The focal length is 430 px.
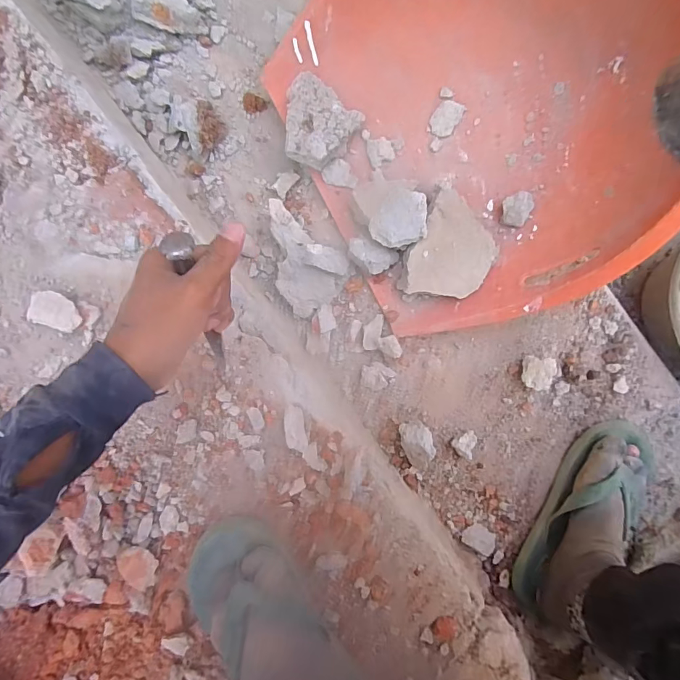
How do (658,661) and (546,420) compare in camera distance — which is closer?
(658,661)

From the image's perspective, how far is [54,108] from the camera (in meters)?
0.469

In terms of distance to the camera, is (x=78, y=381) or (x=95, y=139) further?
(x=95, y=139)

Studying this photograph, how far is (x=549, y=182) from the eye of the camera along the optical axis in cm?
54.8

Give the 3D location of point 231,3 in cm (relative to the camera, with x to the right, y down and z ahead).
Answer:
(-14.6, -45.3, 57.7)

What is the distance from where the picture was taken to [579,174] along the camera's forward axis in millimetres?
531

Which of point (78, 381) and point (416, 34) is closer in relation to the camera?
point (78, 381)

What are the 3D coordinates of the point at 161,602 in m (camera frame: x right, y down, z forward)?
(-0.187, 0.274, 0.447)

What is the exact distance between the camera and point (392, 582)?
43.8 centimetres

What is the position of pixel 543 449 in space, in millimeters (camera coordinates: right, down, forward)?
(268, 145, 565)

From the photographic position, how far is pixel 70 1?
0.541m

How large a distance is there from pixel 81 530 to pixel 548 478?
21.64 inches

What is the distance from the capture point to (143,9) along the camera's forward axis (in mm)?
538

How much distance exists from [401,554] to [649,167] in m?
0.501

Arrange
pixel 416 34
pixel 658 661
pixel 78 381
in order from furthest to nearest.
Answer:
1. pixel 416 34
2. pixel 658 661
3. pixel 78 381

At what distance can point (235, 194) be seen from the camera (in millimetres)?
575

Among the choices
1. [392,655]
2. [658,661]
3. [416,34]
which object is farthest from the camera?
[416,34]

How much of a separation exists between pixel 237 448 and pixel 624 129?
1.907 feet

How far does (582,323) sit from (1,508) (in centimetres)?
60.1

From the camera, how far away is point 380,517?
0.435 m

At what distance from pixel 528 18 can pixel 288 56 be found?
291 millimetres

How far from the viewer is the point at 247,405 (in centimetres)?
43.8

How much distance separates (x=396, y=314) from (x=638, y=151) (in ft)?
1.106
